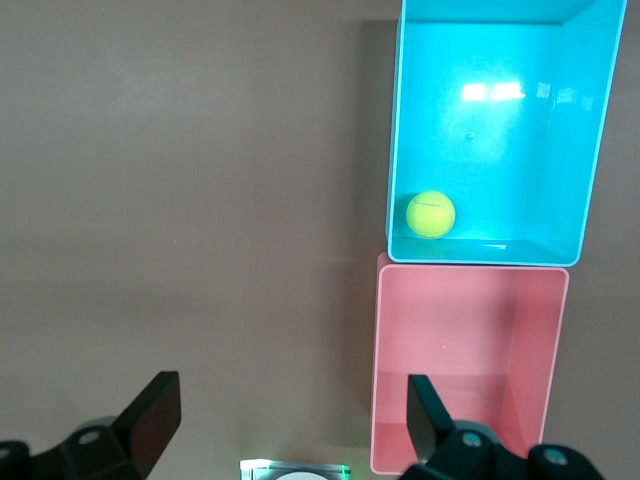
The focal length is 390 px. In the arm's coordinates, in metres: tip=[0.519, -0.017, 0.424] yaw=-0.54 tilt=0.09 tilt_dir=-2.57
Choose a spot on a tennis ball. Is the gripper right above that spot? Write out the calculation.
Tennis ball: pixel (430, 210)
Going straight down, the gripper lands at: (324, 225)
Error right in the picture ≈ 0.143 m
Error up in the picture ≈ 0.028 m
Picture right, in the arm's axes = (cos(yaw), sin(yaw)) = (cos(-0.54), sin(-0.54)) = (0.858, -0.514)
Picture up, in the arm's axes = (-sin(yaw), cos(yaw)) = (0.514, 0.858)
Move = error right × picture right + error up × picture up = 0.143 × (0.858, -0.514) + 0.028 × (0.514, 0.858) = (0.137, -0.049) m
Goal = tip + move = (0.519, -0.017) + (0.137, -0.049) = (0.656, -0.066) m
Length of the move = √(0.137² + (-0.049)²) = 0.145 m
Lined up (within 0.02 m)? 0.145 ≥ 0.02, so no
